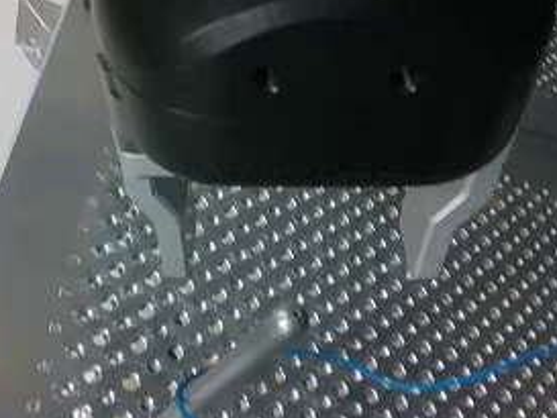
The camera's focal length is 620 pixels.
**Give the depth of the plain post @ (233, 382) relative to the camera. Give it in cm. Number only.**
21.2

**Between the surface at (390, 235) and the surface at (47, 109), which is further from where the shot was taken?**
surface at (390, 235)

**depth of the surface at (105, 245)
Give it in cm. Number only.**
34.2

